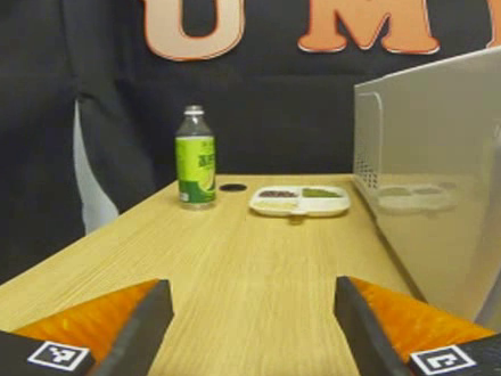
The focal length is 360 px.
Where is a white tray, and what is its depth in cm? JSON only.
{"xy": [300, 201], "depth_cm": 58.7}
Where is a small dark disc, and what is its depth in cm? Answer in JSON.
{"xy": [232, 188], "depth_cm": 75.4}
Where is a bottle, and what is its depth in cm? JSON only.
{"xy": [195, 156], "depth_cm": 58.8}
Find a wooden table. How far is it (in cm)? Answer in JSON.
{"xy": [246, 319], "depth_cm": 26.7}
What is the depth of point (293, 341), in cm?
23.2
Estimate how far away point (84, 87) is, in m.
1.032
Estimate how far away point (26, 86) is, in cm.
85.1
